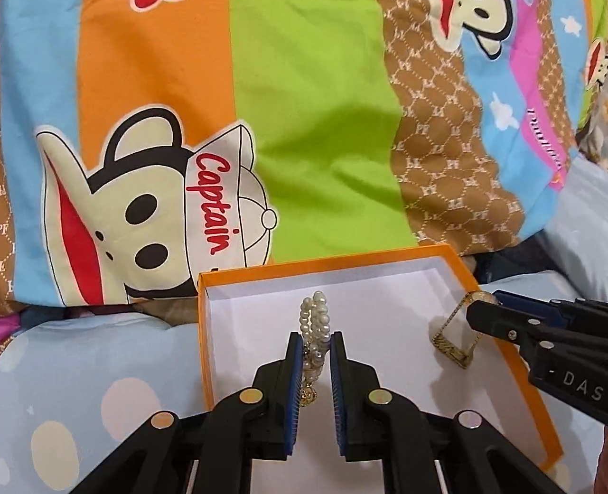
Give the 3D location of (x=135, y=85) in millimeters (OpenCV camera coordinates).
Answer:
(-129, -125, 173)

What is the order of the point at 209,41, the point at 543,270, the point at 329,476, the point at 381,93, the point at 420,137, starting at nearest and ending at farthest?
1. the point at 329,476
2. the point at 209,41
3. the point at 381,93
4. the point at 420,137
5. the point at 543,270

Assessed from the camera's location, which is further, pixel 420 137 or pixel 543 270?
pixel 543 270

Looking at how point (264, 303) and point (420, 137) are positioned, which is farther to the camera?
point (420, 137)

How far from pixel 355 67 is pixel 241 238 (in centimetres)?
18.4

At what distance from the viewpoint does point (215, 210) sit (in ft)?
0.77

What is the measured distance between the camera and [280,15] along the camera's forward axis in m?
0.20

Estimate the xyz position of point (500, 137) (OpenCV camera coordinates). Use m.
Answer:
(0.256, -0.149, 0.303)

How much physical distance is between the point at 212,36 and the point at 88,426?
0.30 metres

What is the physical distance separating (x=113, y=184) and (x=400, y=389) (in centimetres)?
24.7

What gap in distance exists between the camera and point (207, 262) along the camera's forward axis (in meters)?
0.23

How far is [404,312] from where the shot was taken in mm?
213

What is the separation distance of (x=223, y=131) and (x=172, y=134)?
42 mm

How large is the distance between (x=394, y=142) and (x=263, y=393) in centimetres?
25.8

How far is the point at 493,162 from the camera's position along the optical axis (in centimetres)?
28.6

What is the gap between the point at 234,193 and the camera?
24.3 centimetres

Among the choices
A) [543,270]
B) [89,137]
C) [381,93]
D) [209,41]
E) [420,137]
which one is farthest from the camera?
[543,270]

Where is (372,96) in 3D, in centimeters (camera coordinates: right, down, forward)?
(6.0, -13.7, 23.4)

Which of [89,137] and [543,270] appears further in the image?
[543,270]

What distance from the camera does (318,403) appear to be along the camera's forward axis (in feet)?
0.53

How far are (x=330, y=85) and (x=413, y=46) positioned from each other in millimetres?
128

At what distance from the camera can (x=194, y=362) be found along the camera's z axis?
17.3cm

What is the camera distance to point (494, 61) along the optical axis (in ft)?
0.97
